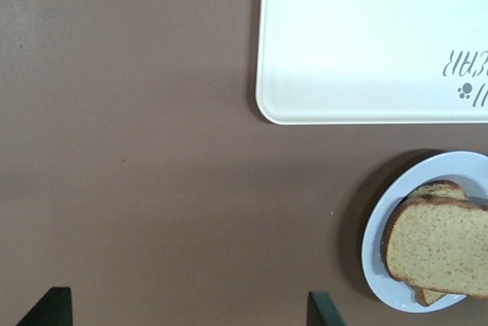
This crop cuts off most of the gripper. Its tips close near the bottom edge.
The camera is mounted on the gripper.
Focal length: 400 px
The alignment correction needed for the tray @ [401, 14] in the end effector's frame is 0.21 m to the right and 0.20 m up.
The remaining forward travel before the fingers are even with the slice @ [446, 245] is 0.29 m.
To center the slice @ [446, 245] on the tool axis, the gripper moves 0.28 m to the right and 0.06 m down.
